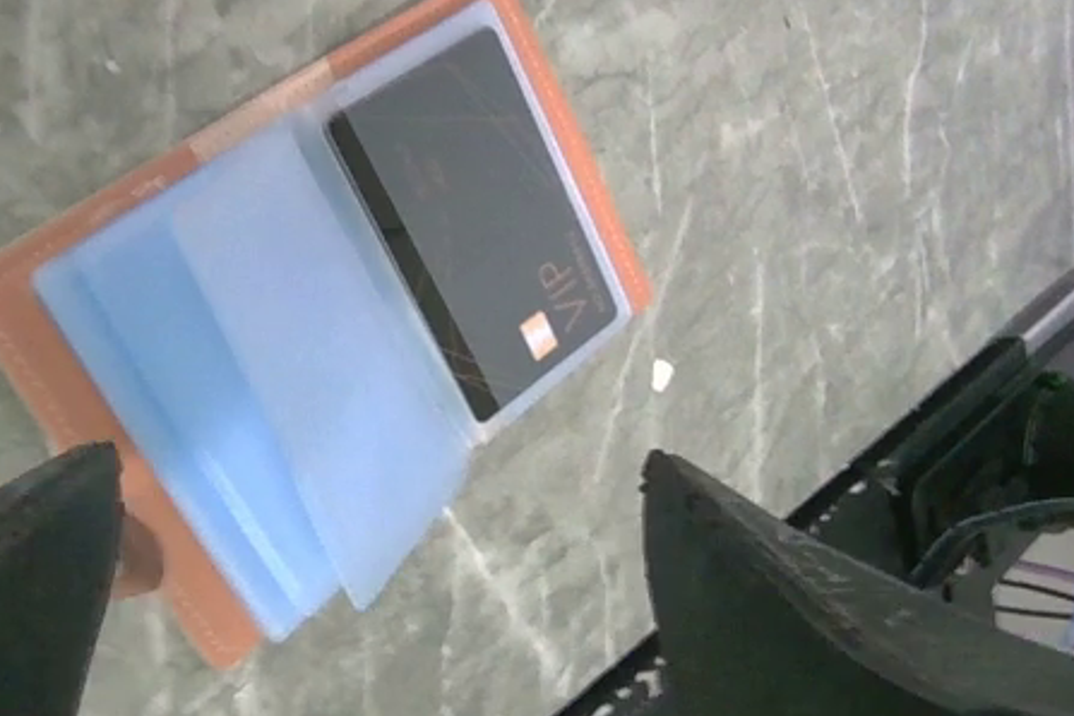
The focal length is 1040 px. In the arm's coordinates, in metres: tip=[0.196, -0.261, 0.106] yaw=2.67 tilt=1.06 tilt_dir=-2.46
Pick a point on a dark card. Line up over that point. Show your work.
Dark card: at (448, 162)
Where the gripper would land: (166, 443)
Error right in the picture ≈ 0.069 m
Error up in the picture ≈ 0.067 m
Picture right, in the arm's axes = (cos(yaw), sin(yaw)) = (cos(2.67), sin(2.67)) = (-0.891, 0.454)
Picture up, in the arm's axes = (-sin(yaw), cos(yaw)) = (-0.454, -0.891)
Move = error right × picture right + error up × picture up = 0.069 × (-0.891, 0.454) + 0.067 × (-0.454, -0.891) = (-0.092, -0.028) m
New position = tip + move = (0.196, -0.261) + (-0.092, -0.028) = (0.104, -0.289) m
Length of the move = √((-0.092)² + (-0.028)²) = 0.096 m
Lined up to begin with (within 0.02 m)? 0.096 ≥ 0.02, so no
